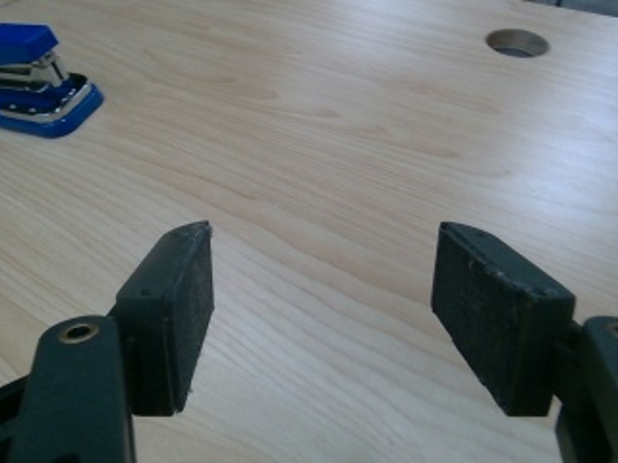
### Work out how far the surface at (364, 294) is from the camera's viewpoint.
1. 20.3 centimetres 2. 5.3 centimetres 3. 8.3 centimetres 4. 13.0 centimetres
1

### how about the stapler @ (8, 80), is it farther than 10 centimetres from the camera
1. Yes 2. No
1

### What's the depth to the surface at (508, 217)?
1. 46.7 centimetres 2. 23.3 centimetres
2

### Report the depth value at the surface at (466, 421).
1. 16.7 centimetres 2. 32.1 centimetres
1

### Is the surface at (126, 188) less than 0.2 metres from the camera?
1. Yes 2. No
2

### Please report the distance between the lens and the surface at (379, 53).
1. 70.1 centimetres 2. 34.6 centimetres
2

